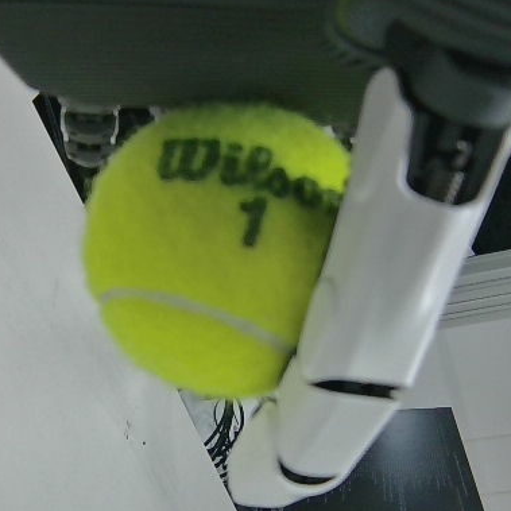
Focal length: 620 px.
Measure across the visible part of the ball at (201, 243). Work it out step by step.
Actual span ≈ 4.9 cm
Opposite edges: (161, 377), (243, 105)
Span in pixels = √((243 - 161)² + (377 - 105)²) = 284 px
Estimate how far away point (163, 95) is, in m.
0.10
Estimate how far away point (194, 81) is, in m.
0.09
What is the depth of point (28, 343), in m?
0.50
